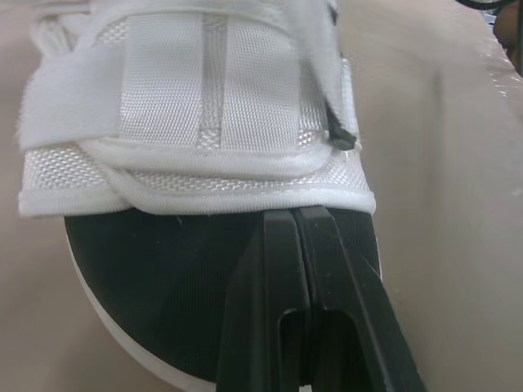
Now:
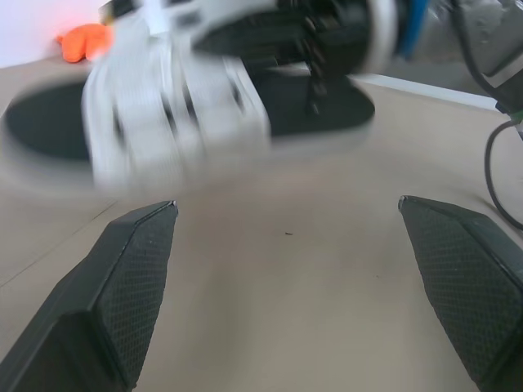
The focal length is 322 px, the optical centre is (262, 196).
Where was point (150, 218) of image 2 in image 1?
on the gripper
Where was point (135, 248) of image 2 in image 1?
on the gripper
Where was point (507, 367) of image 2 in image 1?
on the gripper
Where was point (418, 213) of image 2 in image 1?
on the gripper
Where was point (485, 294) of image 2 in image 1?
on the gripper
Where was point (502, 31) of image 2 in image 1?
out of view
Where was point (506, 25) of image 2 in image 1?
out of view
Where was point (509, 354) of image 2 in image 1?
on the gripper
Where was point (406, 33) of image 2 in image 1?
out of view
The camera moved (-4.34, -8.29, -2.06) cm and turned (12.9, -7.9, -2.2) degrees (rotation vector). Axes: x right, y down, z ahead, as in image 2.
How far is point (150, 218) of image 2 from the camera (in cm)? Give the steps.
Same point in image 1: it moves with the camera, so can't triangulate
Depth: about 8.1 cm
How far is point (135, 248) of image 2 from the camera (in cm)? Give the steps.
Same point in image 1: it moves with the camera, so can't triangulate
Depth: about 7.0 cm
